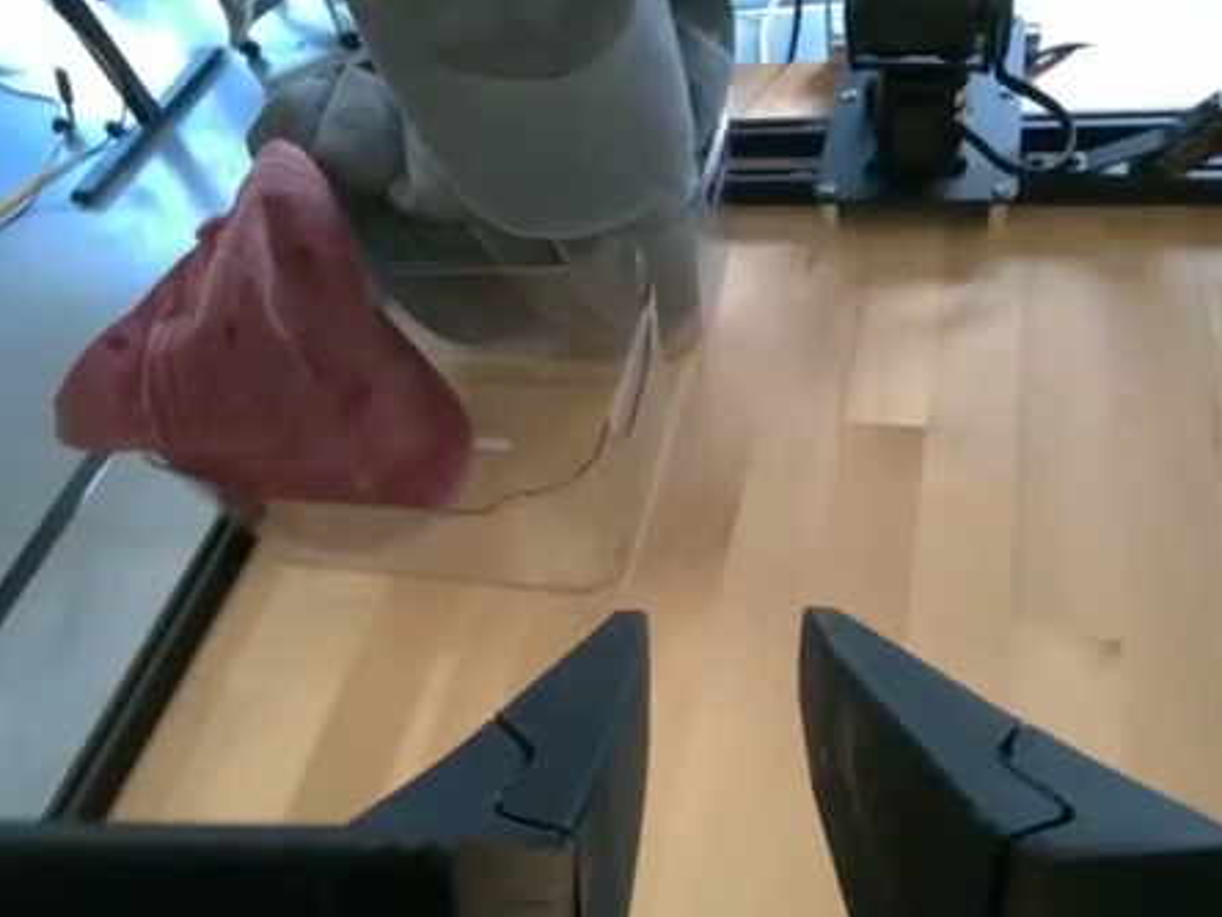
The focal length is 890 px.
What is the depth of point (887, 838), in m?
0.076
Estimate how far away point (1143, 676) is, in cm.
39.8
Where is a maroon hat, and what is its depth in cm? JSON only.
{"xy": [257, 378], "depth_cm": 43.5}
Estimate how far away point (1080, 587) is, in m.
0.428
